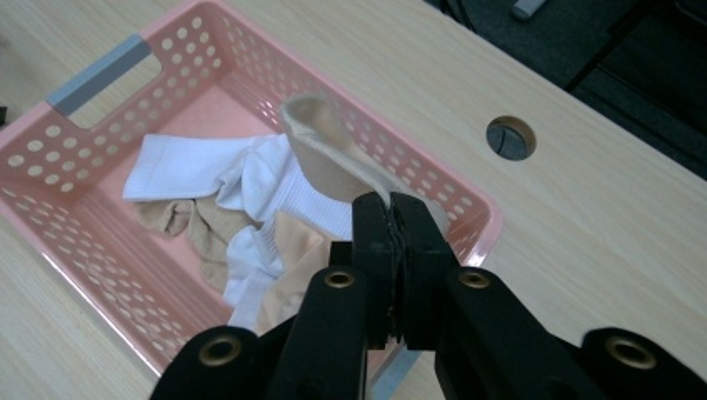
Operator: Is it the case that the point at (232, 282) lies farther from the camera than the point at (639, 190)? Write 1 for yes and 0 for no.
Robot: 0
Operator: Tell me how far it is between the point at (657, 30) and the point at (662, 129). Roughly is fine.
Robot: 379 mm
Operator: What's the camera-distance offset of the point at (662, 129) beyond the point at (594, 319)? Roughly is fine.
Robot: 801 mm
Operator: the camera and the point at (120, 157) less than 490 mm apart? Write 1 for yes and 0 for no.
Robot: 1
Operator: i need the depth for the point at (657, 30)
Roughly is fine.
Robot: 1213 mm
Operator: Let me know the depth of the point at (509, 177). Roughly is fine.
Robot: 337 mm
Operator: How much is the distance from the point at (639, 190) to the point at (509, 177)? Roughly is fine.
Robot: 123 mm
